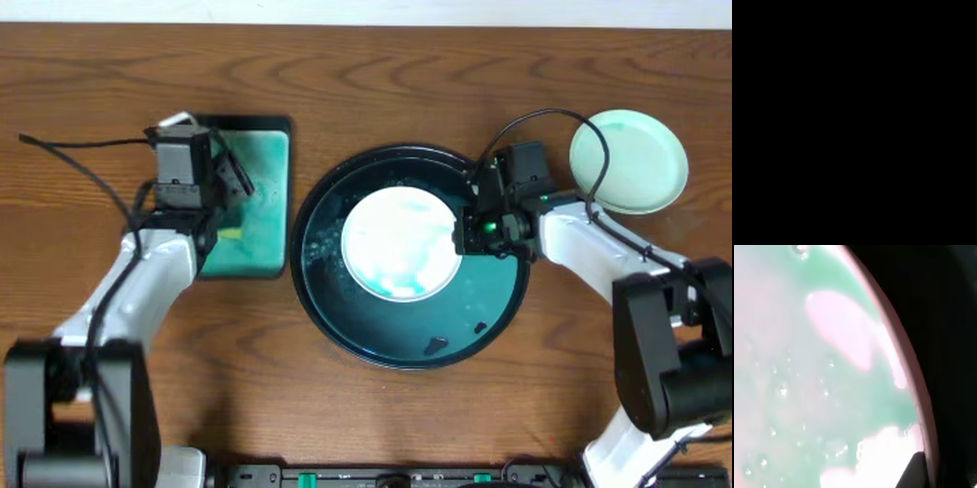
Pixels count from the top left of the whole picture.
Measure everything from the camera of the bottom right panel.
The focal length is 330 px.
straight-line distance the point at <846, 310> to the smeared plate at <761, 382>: 53 millimetres
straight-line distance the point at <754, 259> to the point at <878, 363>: 64 millimetres
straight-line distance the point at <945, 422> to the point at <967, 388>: 14 millimetres
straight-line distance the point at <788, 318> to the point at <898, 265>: 48 millimetres
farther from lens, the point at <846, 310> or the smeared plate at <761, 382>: the smeared plate at <761, 382>
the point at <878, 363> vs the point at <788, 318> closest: the point at <878, 363>
